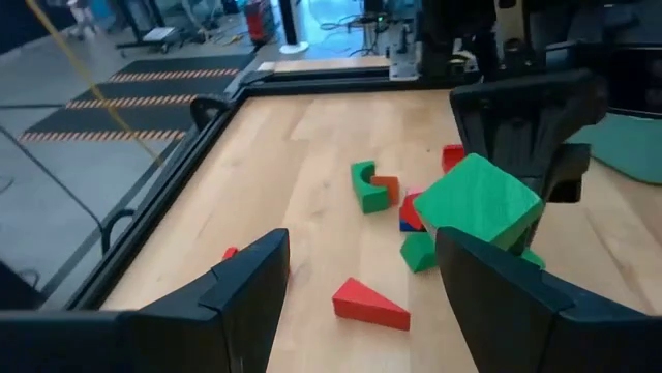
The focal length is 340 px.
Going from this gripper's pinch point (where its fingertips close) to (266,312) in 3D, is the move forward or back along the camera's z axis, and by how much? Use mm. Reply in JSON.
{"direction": "back", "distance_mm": 27}

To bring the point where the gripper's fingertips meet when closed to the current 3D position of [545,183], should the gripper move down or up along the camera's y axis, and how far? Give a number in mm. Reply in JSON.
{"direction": "up", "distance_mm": 22}

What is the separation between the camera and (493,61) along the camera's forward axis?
16.4 cm

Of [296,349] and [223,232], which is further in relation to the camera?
[223,232]

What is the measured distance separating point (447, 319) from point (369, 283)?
0.07 meters

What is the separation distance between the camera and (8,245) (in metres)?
1.64

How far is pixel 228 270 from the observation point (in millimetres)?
76

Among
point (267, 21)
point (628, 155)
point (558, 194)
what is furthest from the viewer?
point (267, 21)

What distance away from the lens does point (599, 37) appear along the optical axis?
162mm

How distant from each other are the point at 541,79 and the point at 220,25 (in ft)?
16.43

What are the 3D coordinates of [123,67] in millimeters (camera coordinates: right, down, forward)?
(-2255, -1307, 3560)

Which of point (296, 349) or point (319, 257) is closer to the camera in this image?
point (296, 349)

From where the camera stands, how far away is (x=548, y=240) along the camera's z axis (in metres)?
0.33

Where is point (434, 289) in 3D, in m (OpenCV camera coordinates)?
(0.093, 0.091, 0.306)

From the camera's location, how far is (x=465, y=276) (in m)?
0.09

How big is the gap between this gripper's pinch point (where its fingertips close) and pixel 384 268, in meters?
0.23

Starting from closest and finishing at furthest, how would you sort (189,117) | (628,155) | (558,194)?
(558,194) → (628,155) → (189,117)

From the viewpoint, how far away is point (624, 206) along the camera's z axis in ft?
1.16

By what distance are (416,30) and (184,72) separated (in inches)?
127.96

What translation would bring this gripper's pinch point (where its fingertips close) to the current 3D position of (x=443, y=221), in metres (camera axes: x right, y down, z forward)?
(0.028, -0.008, 0.007)

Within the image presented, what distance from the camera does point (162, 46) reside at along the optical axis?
3.77 m

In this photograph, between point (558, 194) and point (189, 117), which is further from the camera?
point (189, 117)

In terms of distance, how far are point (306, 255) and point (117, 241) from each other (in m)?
0.21

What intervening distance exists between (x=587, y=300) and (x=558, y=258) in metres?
0.31

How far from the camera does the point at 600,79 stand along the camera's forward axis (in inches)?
5.62

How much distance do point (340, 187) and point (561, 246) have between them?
0.25 metres

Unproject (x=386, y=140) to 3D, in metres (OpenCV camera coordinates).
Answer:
(0.078, -0.073, 0.498)
